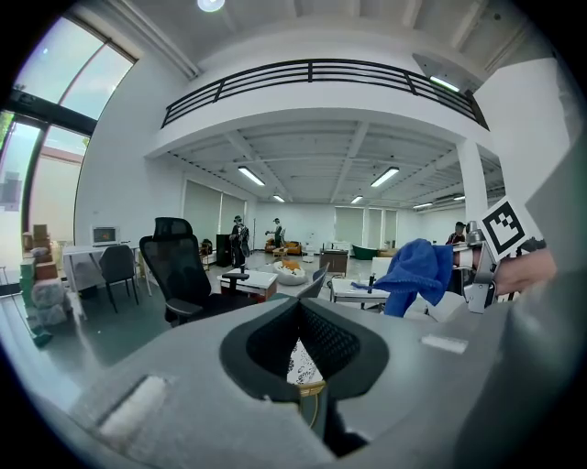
Estimate how far from the lens the spot at x=331, y=147 is. I need it in feet. A rough figure will do.
=> Close to 7ft.
Depth to the spot at x=300, y=136, please. I need it in feet. A rough figure will do.
=> It's roughly 7ft from the lens.
I'd like to know which is nearer the camera: the spot at x=338, y=135 or the spot at x=385, y=168.
=> The spot at x=338, y=135 sits closer.
From this vantage point, how far off is the spot at x=186, y=174 (feet)? A rough figure will do.
=> Maybe 9ft.
What is the depth value of the spot at x=232, y=149 (feet)? A rough figure will do.
=> Depth: 8ft.
How far off is the spot at x=174, y=200 from whoever took this picture (feet)? A rough figure will do.
=> It's roughly 9ft from the lens.
How far do you reckon the spot at x=385, y=168 is from the spot at x=331, y=147 (feet)? A rough figure will do.
=> I get 5ft.
Work out how far the spot at x=232, y=149 is from the spot at x=174, y=200. I need it in feet. A rough figure will do.
=> Around 6ft, point to point.
